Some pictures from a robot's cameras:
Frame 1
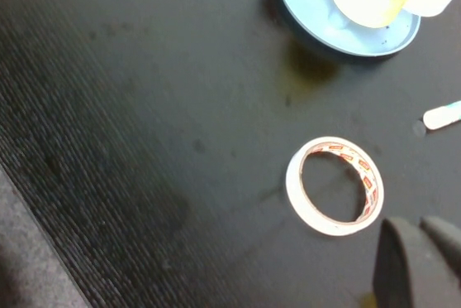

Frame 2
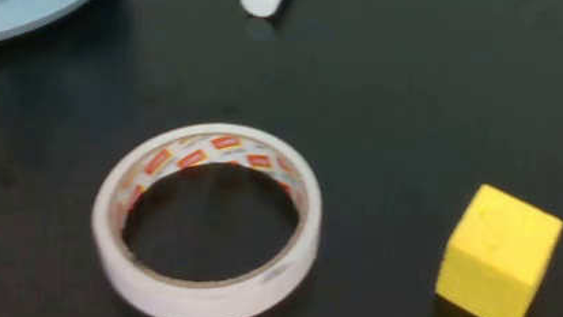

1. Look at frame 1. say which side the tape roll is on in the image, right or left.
Right.
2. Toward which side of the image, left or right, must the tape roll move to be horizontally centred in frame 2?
Right.
